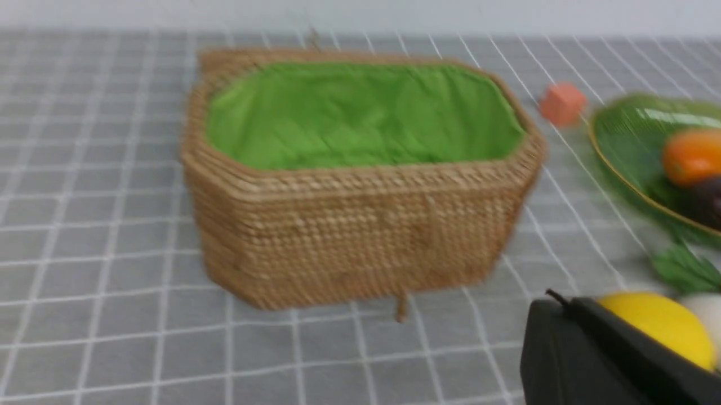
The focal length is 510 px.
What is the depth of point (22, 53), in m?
0.632
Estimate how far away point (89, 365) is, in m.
0.349
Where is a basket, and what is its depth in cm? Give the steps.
Pixel: (321, 237)
Edges: (184, 169), (524, 198)
Span in pixels = √((524 − 184)² + (198 − 169)²) = 341 px
Physical span ≈ 23.4 cm
Depth = focal length × physical span / span in pixels = 510 × 23.4 / 341 = 35.0 cm
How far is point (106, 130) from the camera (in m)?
0.537
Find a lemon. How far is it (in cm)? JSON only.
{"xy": [646, 310], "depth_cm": 34.7}
